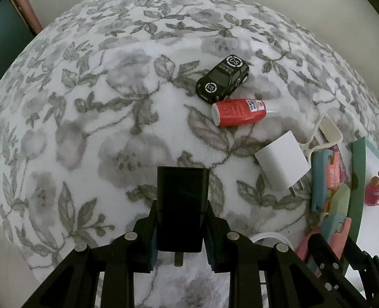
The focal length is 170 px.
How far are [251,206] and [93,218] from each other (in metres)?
0.149

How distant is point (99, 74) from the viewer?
0.176m

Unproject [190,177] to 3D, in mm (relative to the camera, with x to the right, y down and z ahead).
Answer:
(1, 13, 90)

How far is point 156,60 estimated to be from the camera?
0.181 metres

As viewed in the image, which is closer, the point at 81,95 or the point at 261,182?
the point at 261,182

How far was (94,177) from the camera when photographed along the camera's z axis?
0.464ft

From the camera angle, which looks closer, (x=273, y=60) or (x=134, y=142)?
(x=134, y=142)

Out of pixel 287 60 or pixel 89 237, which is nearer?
pixel 89 237

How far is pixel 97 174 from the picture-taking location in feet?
0.467

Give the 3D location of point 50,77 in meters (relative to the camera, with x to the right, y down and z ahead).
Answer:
(-0.226, -0.133, 0.181)

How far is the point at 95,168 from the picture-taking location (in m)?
0.144

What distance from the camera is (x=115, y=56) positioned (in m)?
0.183

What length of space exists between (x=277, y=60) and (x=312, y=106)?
0.081 m

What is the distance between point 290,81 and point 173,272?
26.4 centimetres

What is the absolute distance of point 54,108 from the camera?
0.163 metres

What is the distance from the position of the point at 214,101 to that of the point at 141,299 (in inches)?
8.29

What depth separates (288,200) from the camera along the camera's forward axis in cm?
14.2
